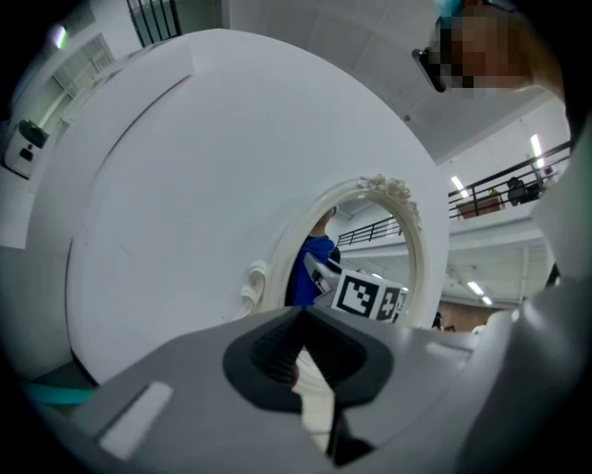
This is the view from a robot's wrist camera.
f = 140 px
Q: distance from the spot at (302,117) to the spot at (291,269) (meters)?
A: 0.535
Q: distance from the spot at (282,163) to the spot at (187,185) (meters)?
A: 0.277
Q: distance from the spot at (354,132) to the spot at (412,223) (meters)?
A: 0.417
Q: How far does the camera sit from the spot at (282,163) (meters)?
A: 0.373
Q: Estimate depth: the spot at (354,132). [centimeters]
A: 46.6
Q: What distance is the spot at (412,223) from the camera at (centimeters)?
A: 41.9
